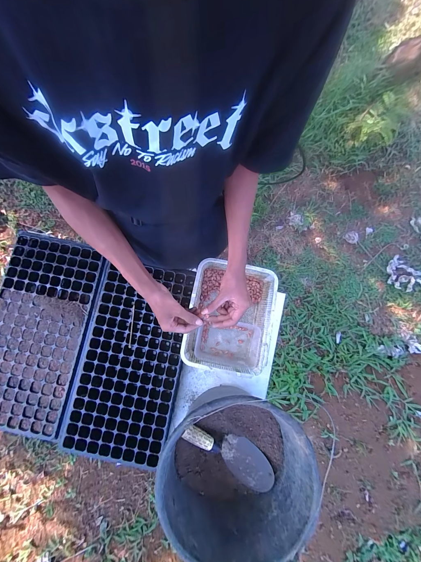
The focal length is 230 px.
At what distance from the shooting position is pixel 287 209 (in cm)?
139.8

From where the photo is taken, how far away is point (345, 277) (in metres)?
1.404

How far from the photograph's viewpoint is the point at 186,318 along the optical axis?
48.5cm

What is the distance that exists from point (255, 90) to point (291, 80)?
0.119 feet

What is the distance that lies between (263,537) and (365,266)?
4.587 feet

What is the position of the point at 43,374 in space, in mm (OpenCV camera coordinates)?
(-442, 247, 590)

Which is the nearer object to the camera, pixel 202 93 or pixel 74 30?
pixel 74 30

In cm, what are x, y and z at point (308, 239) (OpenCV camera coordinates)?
(59.7, -25.8, 142.8)

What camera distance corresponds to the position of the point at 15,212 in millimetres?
1268

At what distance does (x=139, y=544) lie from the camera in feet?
3.533

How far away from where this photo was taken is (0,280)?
1252 millimetres

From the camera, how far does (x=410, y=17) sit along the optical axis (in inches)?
58.43

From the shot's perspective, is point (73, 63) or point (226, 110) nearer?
point (73, 63)

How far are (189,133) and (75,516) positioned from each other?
1.679m

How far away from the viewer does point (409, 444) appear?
1.135m

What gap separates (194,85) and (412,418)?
161.6 centimetres

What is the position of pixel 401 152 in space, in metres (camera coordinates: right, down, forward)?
(1.119, -0.754, 1.386)

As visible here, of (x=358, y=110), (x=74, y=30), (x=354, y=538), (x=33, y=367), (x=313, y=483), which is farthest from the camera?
(x=358, y=110)

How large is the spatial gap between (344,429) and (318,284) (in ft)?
2.440

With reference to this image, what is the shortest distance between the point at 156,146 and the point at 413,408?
5.238ft

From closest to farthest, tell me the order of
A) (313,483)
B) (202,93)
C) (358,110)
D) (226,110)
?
(202,93) → (226,110) → (313,483) → (358,110)

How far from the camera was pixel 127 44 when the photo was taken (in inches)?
6.40
